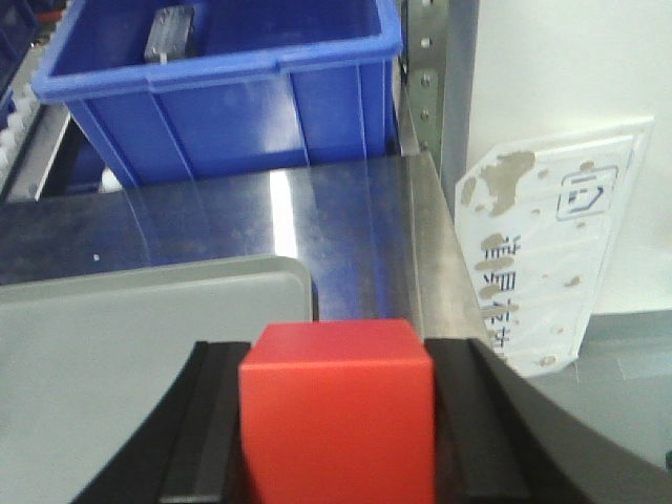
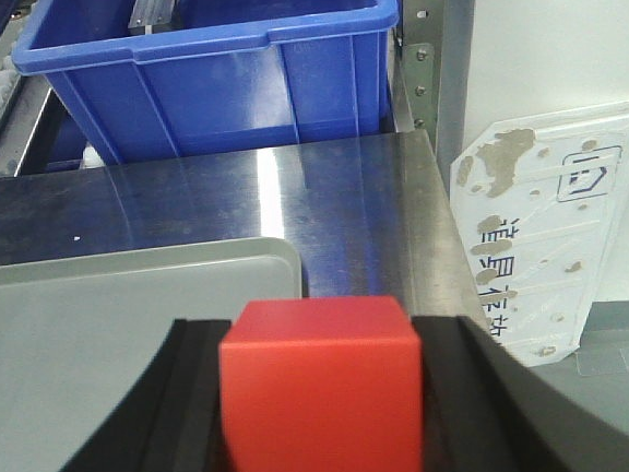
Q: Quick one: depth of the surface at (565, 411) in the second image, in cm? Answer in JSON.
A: {"answer_cm": 8.1}
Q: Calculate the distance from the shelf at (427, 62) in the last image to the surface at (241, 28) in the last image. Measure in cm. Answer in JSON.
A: {"answer_cm": 28.7}
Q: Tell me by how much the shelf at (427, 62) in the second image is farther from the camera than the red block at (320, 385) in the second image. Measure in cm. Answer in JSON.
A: {"answer_cm": 57.0}
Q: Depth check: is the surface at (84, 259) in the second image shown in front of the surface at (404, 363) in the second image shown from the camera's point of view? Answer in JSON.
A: {"answer": false}
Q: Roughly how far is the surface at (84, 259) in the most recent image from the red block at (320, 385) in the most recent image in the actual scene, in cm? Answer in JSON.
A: {"answer_cm": 40.1}
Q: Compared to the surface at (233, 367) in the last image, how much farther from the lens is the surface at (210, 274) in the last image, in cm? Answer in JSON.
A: {"answer_cm": 34.8}
